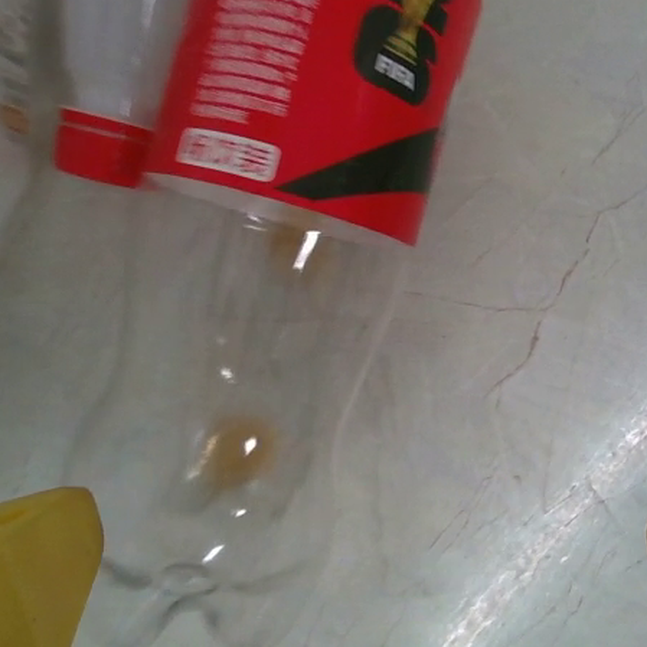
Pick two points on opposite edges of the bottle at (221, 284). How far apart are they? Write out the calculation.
True span ≈ 8.3 cm
Opposite edges: (133, 260), (382, 328)
Span in the image = √((382 − 133)² + (328 − 260)²) = 258 px
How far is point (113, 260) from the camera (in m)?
0.18
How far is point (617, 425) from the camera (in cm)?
18.1
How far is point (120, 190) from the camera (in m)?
0.18
